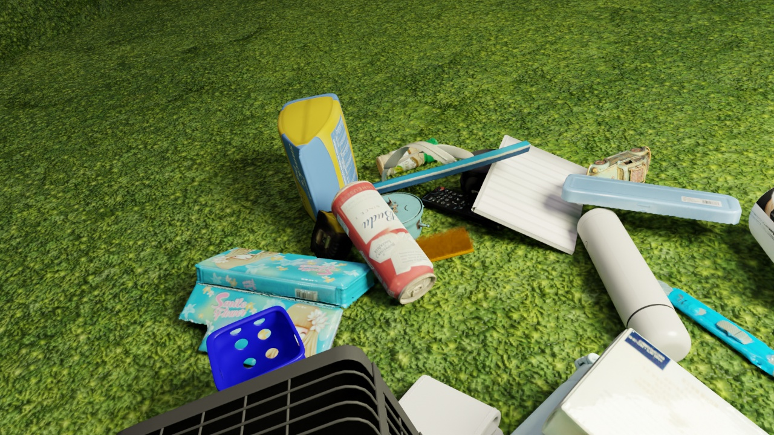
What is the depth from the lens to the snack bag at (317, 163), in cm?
87.0
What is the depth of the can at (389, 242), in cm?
71.6
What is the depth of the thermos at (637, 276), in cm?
63.4
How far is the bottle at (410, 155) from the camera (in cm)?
96.7
